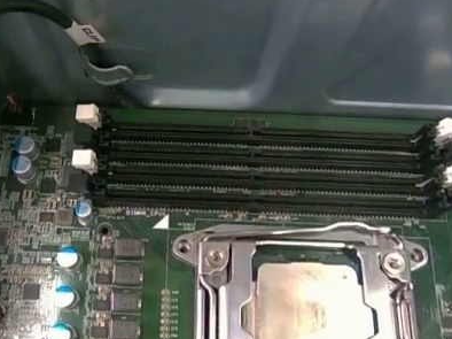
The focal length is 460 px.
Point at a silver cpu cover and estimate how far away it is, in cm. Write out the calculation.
Location: (305, 331)
Endpoints: (195, 329), (416, 325)
Span in the image = √((416 − 195)² + (329 − 325)²) = 221 px
Real span ≈ 8.2 cm
Depth = focal length × real span / span in the image = 460 × 8.2 / 221 = 17.1 cm
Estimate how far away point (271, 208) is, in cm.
18.6
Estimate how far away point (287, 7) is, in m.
0.147
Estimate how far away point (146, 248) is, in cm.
18.2
